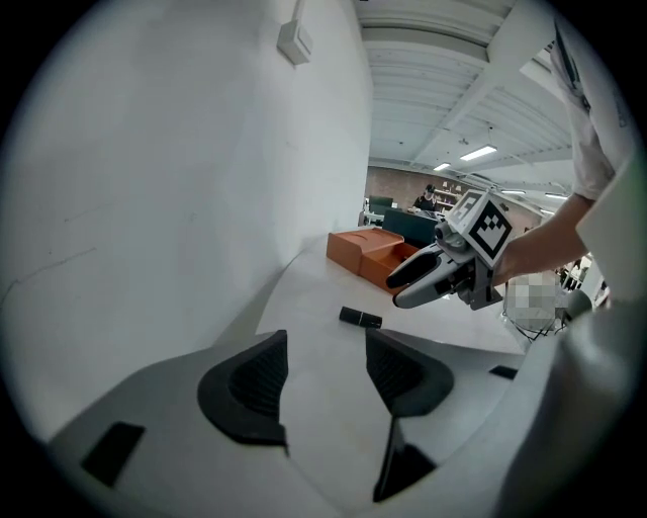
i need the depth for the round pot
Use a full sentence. No round pot in view, so I can't say.
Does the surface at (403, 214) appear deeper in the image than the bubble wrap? I can't spot any bubble wrap.
